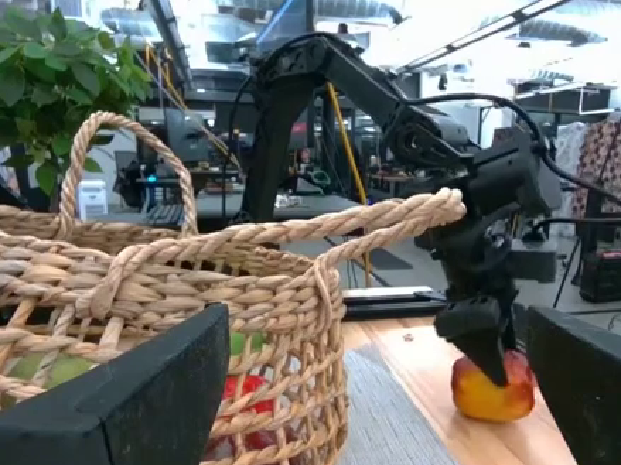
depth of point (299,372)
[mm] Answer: About 250 mm.
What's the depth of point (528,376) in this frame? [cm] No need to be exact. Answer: I'd say 45 cm.
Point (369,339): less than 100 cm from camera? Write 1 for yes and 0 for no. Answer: 1
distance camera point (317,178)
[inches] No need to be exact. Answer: It's about 60 in away.
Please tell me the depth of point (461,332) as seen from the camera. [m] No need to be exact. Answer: 0.40 m from the camera.
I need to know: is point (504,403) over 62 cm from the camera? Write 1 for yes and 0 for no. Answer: 0
